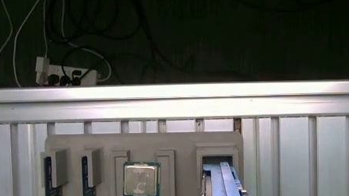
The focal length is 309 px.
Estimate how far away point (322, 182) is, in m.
0.33
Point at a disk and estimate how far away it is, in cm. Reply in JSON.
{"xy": [224, 184], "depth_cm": 20.1}
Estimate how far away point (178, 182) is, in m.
0.32
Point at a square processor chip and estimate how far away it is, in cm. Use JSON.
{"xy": [141, 180], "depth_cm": 30.8}
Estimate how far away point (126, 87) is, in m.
0.33
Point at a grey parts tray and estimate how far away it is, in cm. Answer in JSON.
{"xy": [184, 145], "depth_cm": 31.9}
